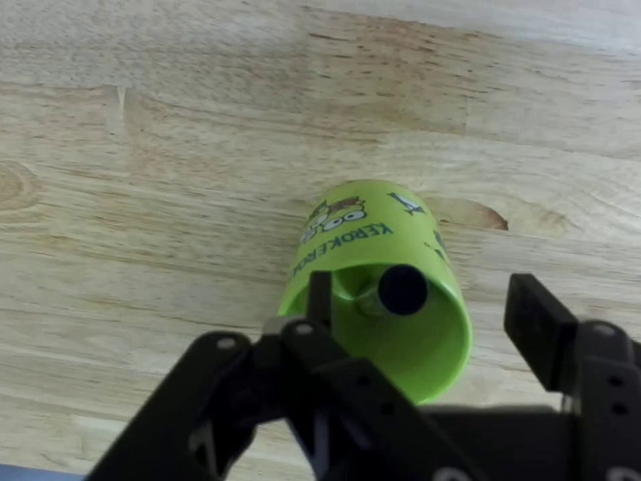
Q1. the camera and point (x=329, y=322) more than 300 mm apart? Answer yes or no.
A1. no

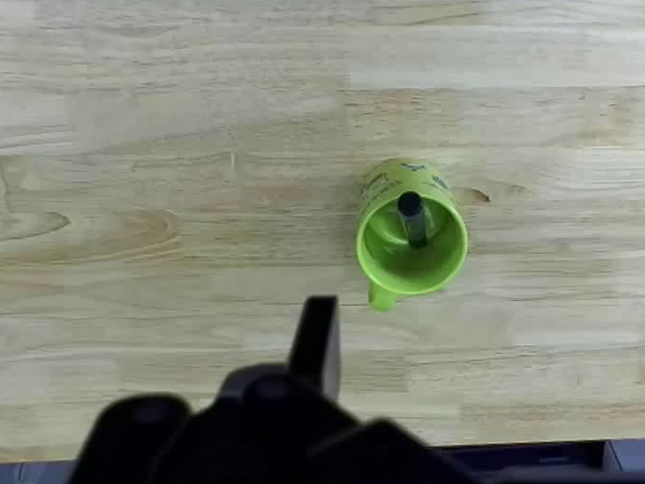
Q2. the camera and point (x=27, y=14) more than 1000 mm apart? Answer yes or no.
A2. no

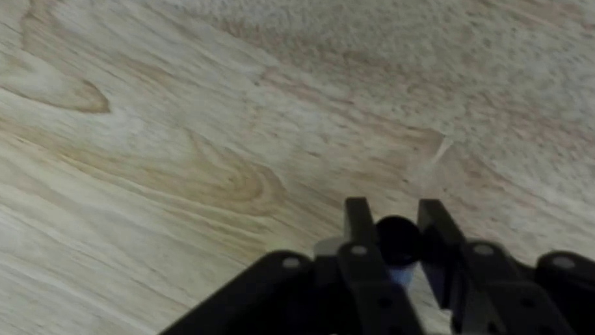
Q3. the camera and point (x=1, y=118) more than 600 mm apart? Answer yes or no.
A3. no

